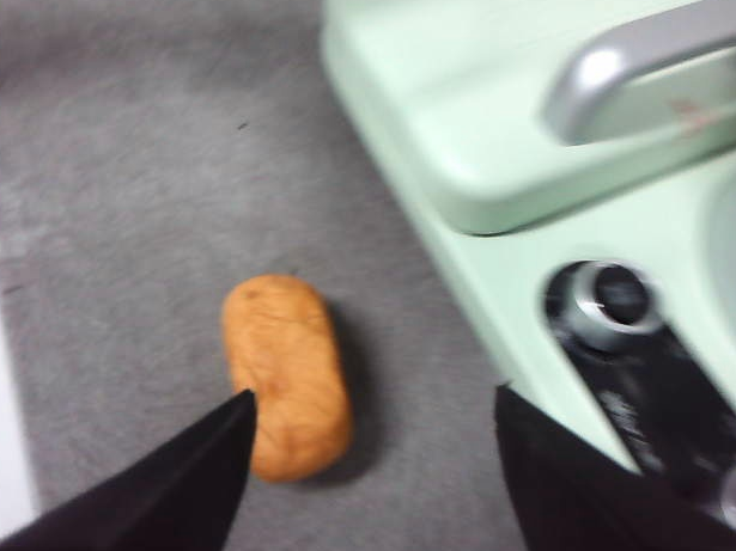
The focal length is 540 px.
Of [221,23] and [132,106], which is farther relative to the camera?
[221,23]

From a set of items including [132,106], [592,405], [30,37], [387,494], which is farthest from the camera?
[30,37]

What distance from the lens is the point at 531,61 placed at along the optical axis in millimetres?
250

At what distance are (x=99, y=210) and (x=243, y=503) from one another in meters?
0.181

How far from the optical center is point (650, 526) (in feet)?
0.228

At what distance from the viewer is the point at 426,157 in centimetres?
23.3

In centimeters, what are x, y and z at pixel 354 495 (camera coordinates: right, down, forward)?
(-0.6, 9.9, 24.2)

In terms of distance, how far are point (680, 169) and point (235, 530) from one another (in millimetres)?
265

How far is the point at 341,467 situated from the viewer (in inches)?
9.74

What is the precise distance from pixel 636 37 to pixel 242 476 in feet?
0.663

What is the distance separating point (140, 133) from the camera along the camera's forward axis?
0.335 metres

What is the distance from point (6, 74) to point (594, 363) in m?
0.392

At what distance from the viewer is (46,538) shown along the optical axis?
69 mm

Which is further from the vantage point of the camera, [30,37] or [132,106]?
[30,37]

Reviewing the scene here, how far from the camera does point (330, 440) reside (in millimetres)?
215

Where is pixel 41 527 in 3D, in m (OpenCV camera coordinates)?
(-0.043, 0.033, 0.072)

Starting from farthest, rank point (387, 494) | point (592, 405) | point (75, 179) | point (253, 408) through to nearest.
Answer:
point (75, 179) > point (387, 494) > point (592, 405) > point (253, 408)

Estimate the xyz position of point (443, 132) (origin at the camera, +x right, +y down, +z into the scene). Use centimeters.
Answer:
(3.2, -6.2, 23.2)

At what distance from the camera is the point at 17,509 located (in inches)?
9.19

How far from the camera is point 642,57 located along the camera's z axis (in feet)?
0.655

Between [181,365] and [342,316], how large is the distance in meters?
0.083

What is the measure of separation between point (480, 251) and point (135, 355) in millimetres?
174

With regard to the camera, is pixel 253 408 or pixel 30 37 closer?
pixel 253 408
